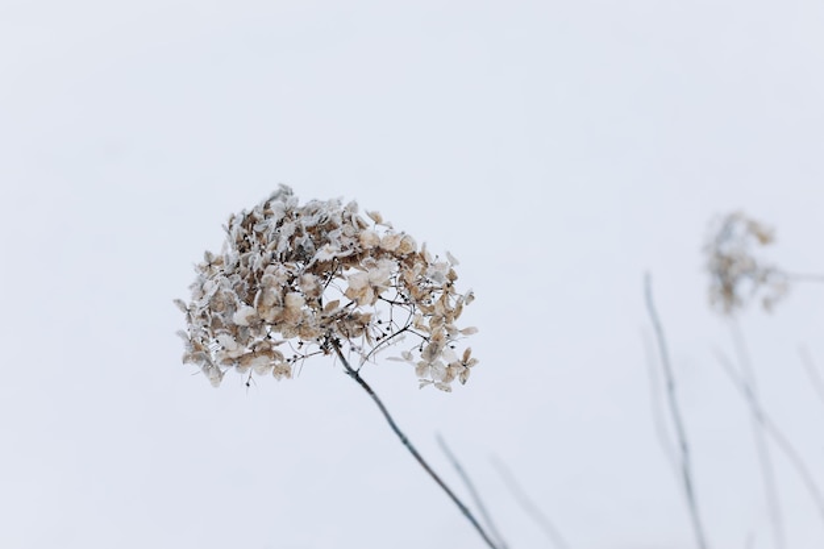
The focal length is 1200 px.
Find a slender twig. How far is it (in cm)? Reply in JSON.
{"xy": [658, 406], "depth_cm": 86.1}
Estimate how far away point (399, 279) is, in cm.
70.8
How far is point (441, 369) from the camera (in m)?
0.70
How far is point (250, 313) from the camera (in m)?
0.67
